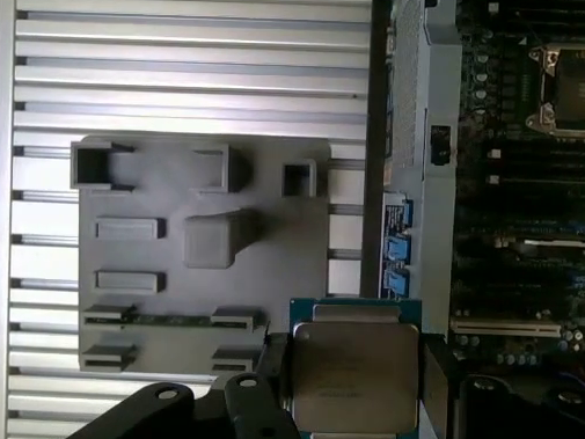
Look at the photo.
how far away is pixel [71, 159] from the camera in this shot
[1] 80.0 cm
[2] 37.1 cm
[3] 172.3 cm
[2] 37.1 cm
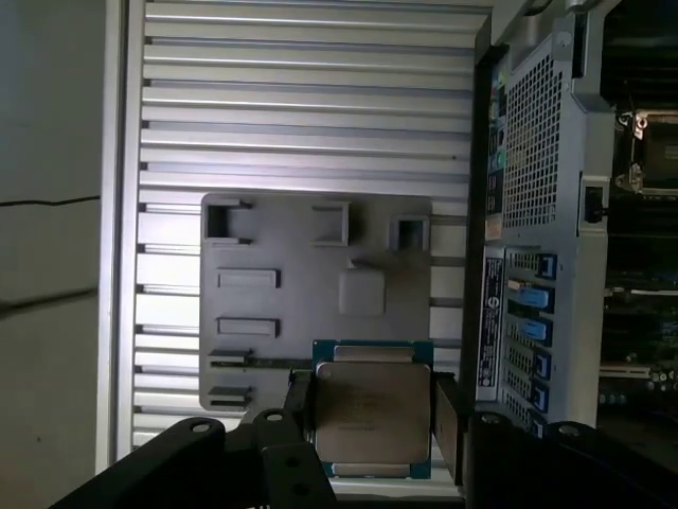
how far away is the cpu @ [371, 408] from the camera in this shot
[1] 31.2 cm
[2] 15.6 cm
[2] 15.6 cm
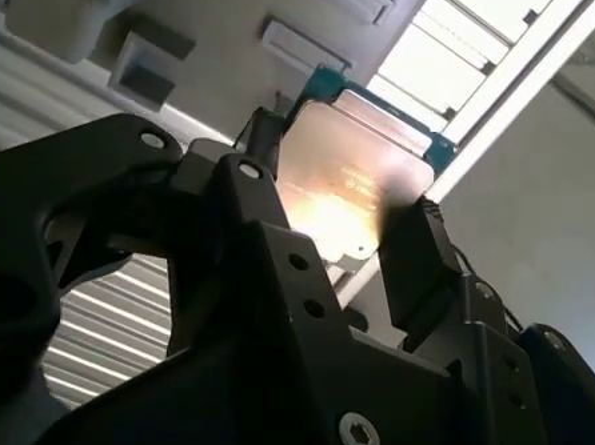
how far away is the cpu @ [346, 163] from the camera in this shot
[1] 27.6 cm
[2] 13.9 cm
[2] 13.9 cm
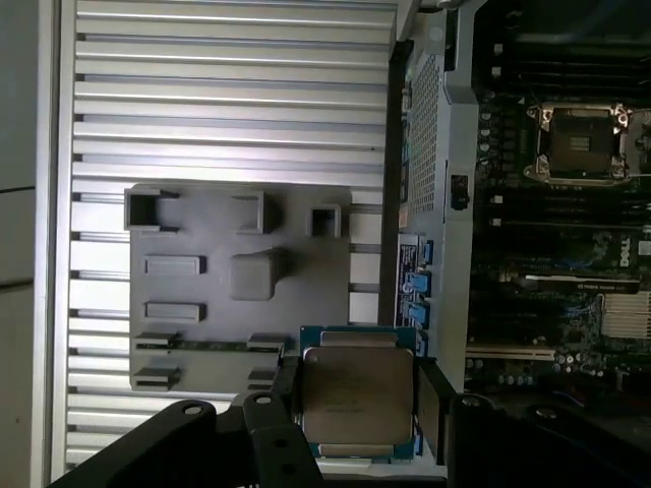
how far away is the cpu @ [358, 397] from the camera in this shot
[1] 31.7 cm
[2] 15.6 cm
[2] 15.6 cm
